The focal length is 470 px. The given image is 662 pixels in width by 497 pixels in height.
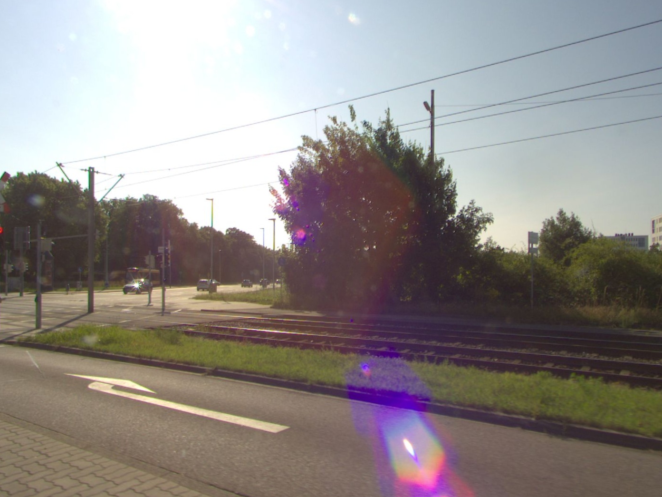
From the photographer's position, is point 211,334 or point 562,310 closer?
point 211,334

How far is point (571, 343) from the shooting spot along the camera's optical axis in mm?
12889

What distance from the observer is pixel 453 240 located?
23966mm

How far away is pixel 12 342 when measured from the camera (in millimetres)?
11679

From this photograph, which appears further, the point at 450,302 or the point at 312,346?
the point at 450,302

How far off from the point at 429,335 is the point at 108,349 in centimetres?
860

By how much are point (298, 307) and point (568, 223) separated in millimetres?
57486

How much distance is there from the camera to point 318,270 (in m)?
28.1

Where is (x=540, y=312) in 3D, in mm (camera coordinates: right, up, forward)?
(8914, -2623, 19840)

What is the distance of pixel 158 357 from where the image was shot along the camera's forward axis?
28.7 ft

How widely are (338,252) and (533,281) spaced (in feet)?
36.8

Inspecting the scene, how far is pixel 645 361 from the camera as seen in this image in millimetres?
10208

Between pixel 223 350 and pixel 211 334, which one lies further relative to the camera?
pixel 211 334

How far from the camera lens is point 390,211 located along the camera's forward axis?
79.9 feet

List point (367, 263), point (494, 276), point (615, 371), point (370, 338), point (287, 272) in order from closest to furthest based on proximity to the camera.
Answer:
point (615, 371), point (370, 338), point (494, 276), point (367, 263), point (287, 272)

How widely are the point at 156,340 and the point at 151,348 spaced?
121cm

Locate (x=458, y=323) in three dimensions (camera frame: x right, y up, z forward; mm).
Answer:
(5081, -2861, 18521)

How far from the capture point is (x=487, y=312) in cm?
2122

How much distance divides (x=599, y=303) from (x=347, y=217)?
44.1 ft

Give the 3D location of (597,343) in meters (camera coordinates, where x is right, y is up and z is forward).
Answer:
(7.16, -2.44, 12.52)

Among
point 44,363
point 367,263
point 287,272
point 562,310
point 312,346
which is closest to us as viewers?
point 44,363

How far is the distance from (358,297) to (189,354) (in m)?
18.0

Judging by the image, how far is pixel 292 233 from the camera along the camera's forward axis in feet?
99.4
